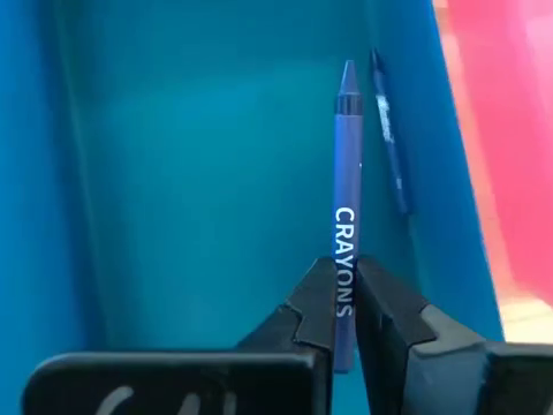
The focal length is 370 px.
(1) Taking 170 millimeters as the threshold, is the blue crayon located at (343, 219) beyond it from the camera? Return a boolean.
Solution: False
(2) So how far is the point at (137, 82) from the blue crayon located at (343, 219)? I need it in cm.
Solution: 16.6
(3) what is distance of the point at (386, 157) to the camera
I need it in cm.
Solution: 19.1
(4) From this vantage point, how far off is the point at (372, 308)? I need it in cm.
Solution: 7.5
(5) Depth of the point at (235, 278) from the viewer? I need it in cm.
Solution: 20.0
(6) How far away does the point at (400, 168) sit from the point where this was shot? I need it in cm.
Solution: 18.5
